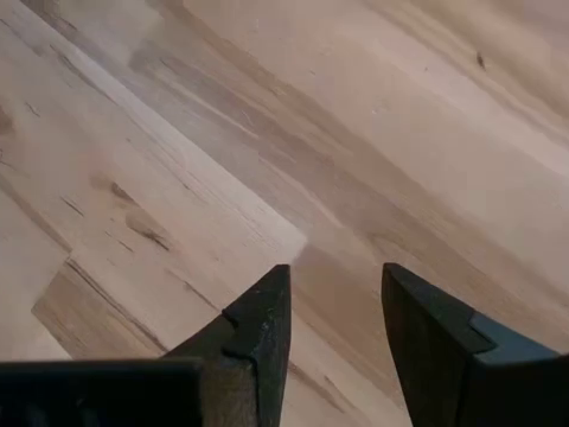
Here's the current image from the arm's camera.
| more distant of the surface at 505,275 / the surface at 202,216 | surface at 202,216 |
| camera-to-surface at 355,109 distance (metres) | 0.182 |
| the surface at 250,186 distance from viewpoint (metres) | 0.193 |
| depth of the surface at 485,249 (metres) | 0.161 |
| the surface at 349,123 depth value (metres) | 0.182 |
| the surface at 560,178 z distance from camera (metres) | 0.155 |
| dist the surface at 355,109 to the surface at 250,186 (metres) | 0.063 |
